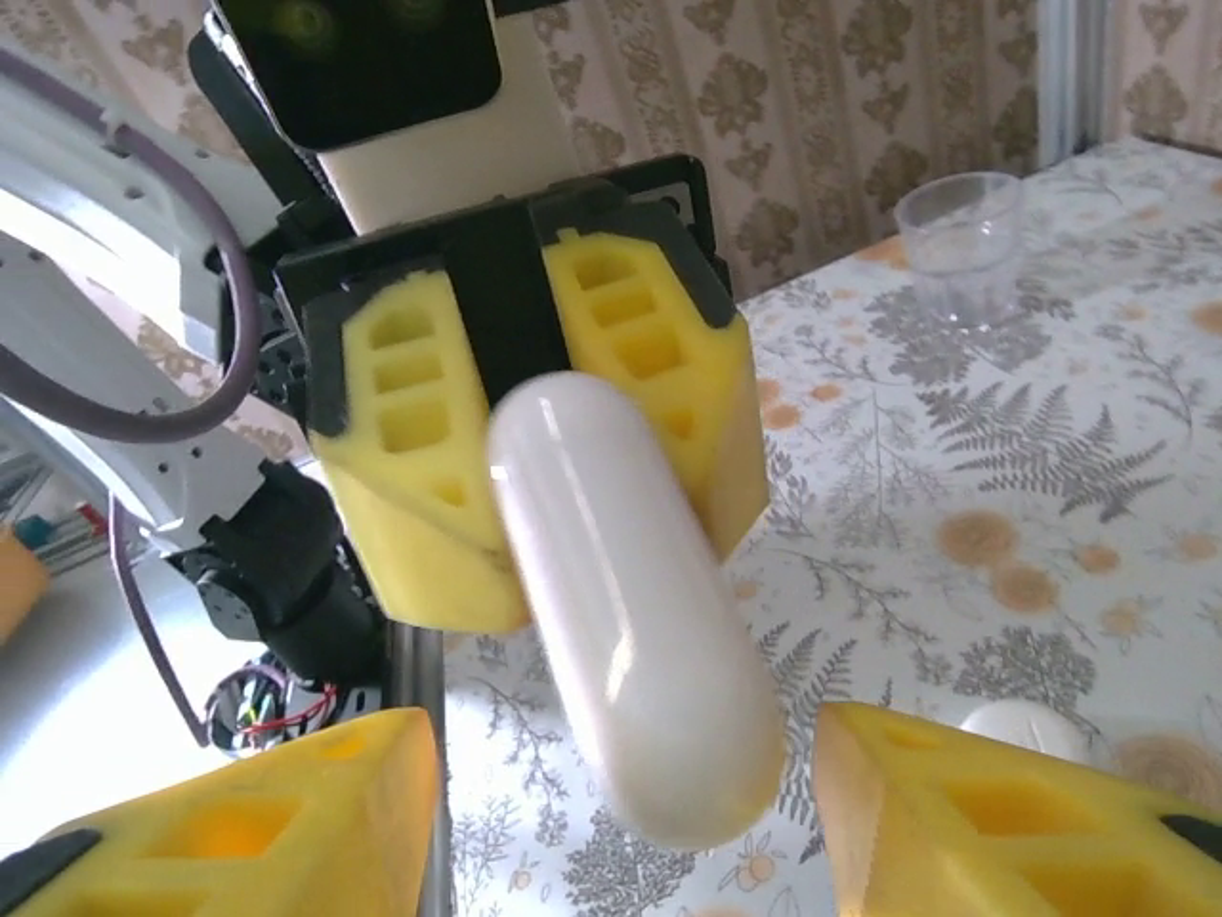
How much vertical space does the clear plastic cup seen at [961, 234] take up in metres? 0.087
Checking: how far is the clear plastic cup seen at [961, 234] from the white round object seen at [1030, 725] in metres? 0.330
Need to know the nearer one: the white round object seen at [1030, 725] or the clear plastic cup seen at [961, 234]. white round object
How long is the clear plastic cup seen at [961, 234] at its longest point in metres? 0.110
